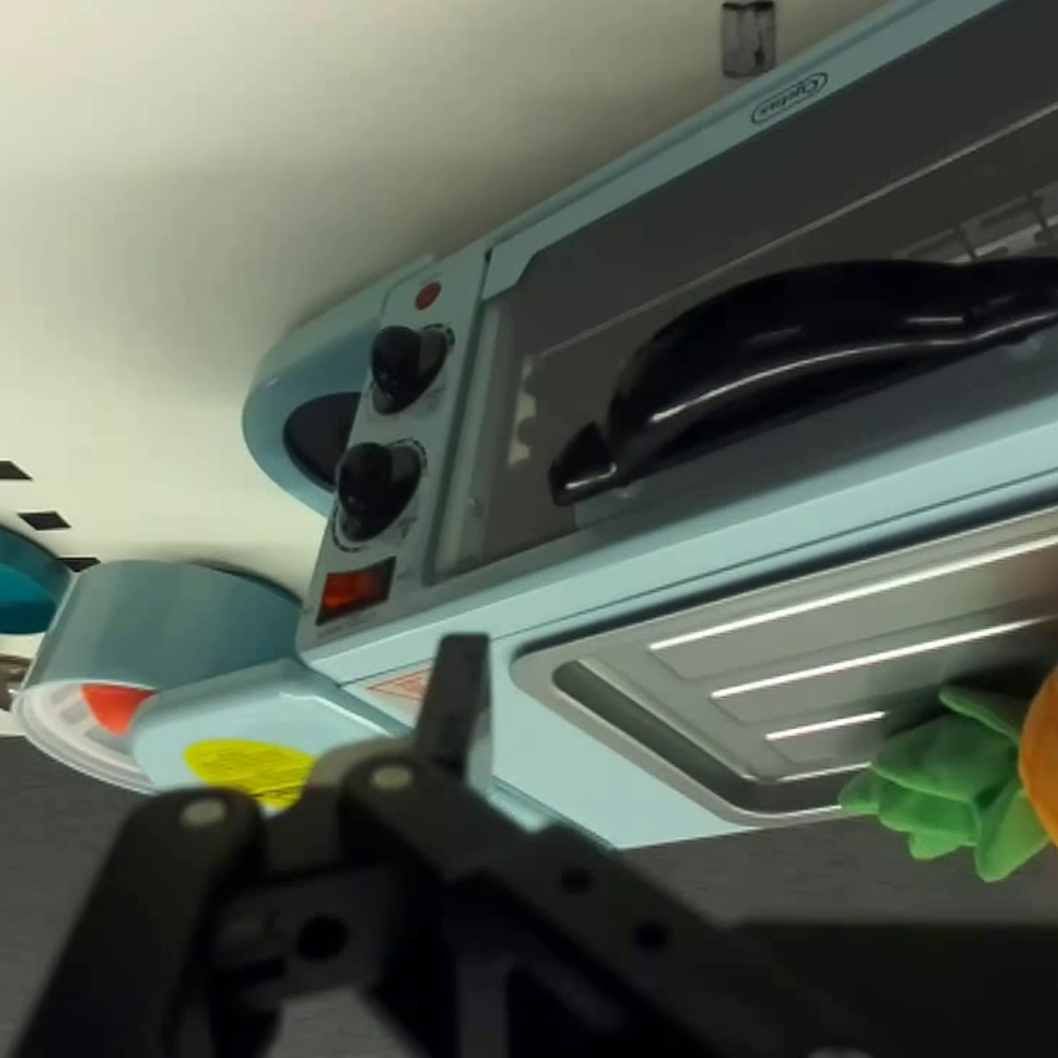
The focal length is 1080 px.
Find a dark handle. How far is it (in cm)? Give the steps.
Pixel: (819, 332)
Edges: (788, 272), (834, 400)
Span in pixels = sqrt((834 - 788)^2 + (400 - 272)^2) = 136 px
Actual span ≈ 3.3 cm
Distance = focal length * actual span / span in pixels = 1080 * 3.3 / 136 = 26.2 cm
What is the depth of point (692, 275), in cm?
33.9
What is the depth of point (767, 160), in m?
0.342
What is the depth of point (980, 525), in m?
0.246
